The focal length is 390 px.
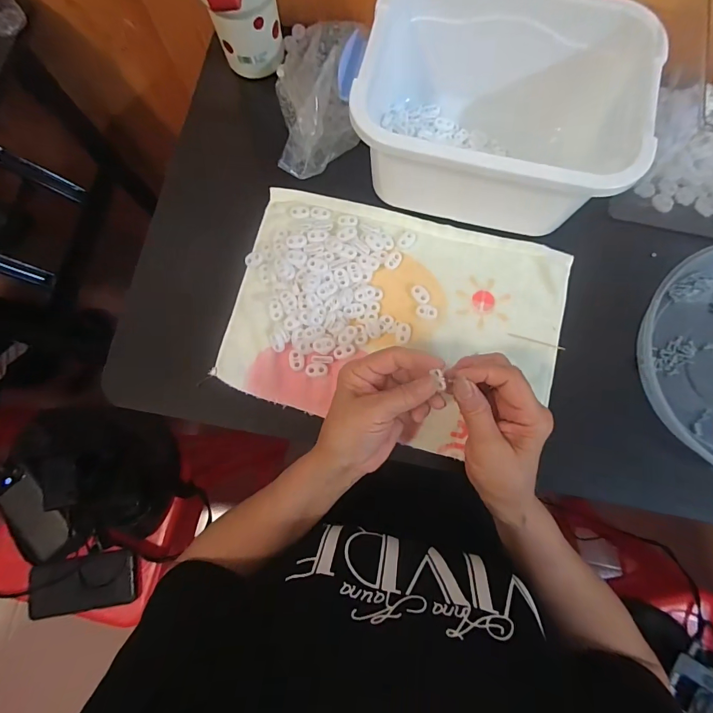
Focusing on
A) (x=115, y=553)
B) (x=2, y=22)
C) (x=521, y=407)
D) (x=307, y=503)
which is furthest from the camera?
(x=115, y=553)

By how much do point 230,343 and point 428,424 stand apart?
0.715 ft

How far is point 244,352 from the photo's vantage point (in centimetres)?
40.9

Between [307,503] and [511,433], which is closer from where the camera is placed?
[511,433]

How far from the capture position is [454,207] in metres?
0.418

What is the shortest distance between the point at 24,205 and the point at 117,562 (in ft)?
2.018

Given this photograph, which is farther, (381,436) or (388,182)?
(388,182)

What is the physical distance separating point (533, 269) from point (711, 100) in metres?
0.278

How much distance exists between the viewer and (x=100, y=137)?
73.1 cm

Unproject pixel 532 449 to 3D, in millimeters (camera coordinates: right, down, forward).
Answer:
(134, 71, 295)

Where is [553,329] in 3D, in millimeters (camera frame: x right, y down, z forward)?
(204, -28, 404)

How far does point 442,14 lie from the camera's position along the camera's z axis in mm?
383

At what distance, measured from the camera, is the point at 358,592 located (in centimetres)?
28.3

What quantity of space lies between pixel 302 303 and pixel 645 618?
2.303ft

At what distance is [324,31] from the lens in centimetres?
43.6

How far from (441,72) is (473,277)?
0.239 metres

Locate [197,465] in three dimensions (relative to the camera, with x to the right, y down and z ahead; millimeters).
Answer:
(-324, 222, 800)

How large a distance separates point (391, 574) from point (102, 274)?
82.4 cm

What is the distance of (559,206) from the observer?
39.0 cm

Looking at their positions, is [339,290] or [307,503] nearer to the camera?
[307,503]

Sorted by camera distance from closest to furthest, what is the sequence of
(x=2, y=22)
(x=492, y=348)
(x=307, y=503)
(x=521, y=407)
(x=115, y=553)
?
(x=521, y=407), (x=307, y=503), (x=492, y=348), (x=2, y=22), (x=115, y=553)

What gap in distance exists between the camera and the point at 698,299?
41.0 cm

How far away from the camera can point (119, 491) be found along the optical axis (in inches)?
24.81
